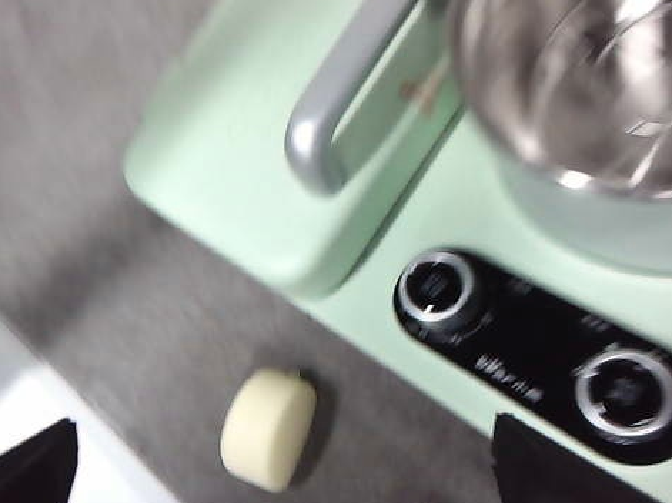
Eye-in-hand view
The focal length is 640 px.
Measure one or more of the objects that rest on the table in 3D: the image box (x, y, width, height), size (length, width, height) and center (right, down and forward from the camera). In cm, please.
1. cream cylindrical block: [220, 369, 97, 124]; [6.2, 3.5, 4.4]; [-3.4, 10.0, 35.7] cm

